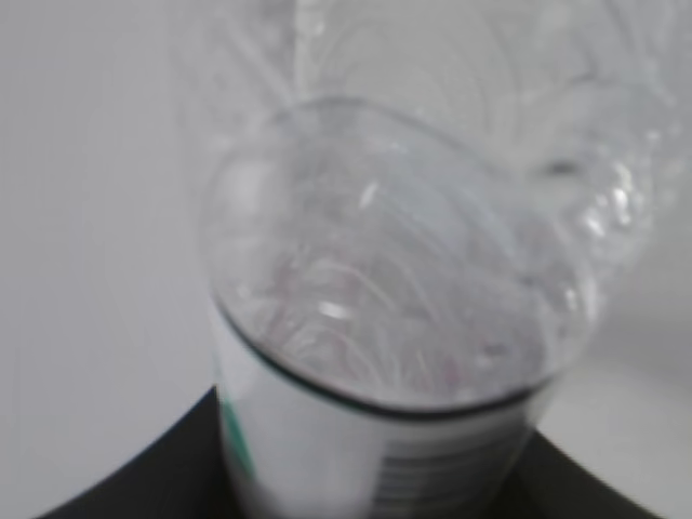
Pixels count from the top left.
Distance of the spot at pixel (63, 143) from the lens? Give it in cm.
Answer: Approximately 30.0 centimetres.
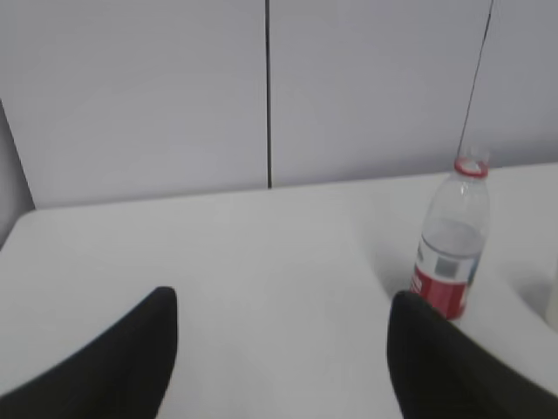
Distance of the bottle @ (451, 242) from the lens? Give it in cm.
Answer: Approximately 38.4 centimetres.
